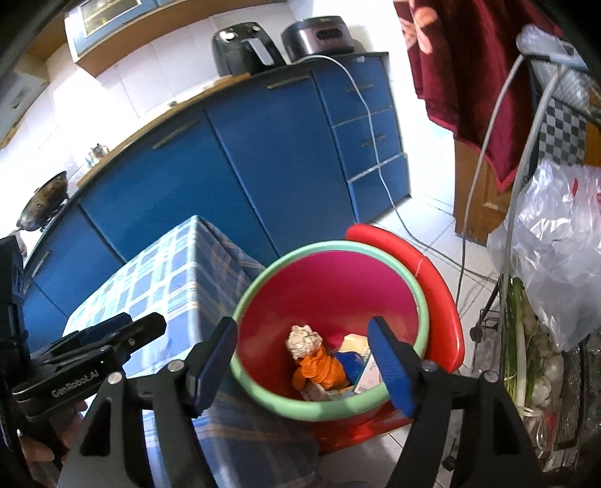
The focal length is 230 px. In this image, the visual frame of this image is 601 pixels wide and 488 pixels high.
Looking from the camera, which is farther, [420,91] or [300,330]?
[420,91]

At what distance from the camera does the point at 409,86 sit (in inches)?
26.25

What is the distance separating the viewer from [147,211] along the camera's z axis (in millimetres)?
558

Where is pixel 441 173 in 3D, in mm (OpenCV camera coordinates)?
(643, -395, 856)

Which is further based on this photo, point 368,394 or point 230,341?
point 368,394

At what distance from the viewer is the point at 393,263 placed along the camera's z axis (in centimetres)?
28.4

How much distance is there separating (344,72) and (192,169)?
639 millimetres

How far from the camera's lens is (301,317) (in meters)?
0.40

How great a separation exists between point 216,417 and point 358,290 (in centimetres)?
28.5

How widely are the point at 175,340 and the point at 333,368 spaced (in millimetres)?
258

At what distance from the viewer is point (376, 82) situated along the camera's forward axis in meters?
0.70

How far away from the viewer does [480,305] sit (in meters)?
0.60

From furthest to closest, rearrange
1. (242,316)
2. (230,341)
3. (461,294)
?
1. (461,294)
2. (242,316)
3. (230,341)

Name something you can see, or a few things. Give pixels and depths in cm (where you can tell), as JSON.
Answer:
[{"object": "cooker", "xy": [319, 36]}, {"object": "crumpled white wad", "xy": [303, 339], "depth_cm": 37.6}, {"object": "wire rack", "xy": [541, 375]}, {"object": "air fryer", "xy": [244, 49]}, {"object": "blue checked cloth", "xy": [180, 270], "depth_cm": 31.1}, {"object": "orange scrap", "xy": [319, 369], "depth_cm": 35.4}]

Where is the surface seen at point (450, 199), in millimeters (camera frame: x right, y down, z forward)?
(715, -291, 904)

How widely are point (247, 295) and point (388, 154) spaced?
0.93 meters

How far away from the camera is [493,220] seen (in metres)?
0.63

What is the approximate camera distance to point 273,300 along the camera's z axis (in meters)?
0.35
